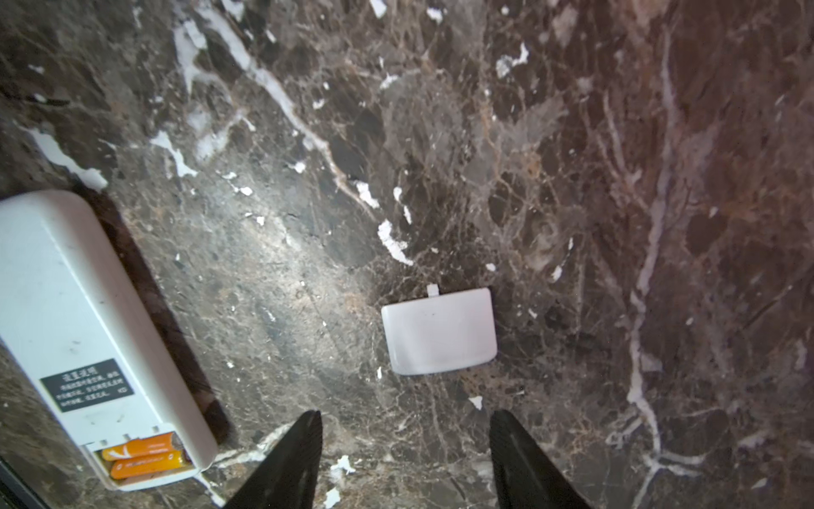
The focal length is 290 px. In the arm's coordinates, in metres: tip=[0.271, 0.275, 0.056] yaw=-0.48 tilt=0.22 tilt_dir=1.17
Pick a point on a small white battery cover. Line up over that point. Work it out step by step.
Small white battery cover: at (440, 330)
Going straight down, the gripper lands at: (401, 361)
Offset right in the picture ≈ 0.017 m
Offset up in the picture ≈ 0.015 m
Picture right, in the arm's axes = (cos(yaw), sin(yaw)) = (cos(-0.48), sin(-0.48)) = (0.887, -0.462)
Picture up, in the arm's axes = (-sin(yaw), cos(yaw)) = (0.462, 0.887)
Move = offset right × picture right + offset up × picture up = 0.017 × (0.887, -0.462) + 0.015 × (0.462, 0.887) = (0.022, 0.005) m
Goal = tip + move = (0.271, 0.275) + (0.022, 0.005) = (0.293, 0.280) m
Distance to move = √(0.022² + 0.005²) = 0.023 m
Lined up before moving (within 0.02 m)? 0.023 ≥ 0.02, so no
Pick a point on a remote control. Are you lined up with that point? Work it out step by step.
Remote control: at (88, 330)
Going straight down, the gripper lands at: (401, 361)
Offset right in the picture ≈ -0.127 m
Offset up in the picture ≈ 0.019 m
Picture right, in the arm's axes = (cos(yaw), sin(yaw)) = (cos(-0.48), sin(-0.48)) = (0.887, -0.462)
Picture up, in the arm's axes = (-sin(yaw), cos(yaw)) = (0.462, 0.887)
Move = offset right × picture right + offset up × picture up = -0.127 × (0.887, -0.462) + 0.019 × (0.462, 0.887) = (-0.104, 0.076) m
Goal = tip + move = (0.271, 0.275) + (-0.104, 0.076) = (0.167, 0.351) m
Distance to move = √((-0.104)² + 0.076²) = 0.129 m
Lined up (within 0.02 m)? 0.129 ≥ 0.02, so no
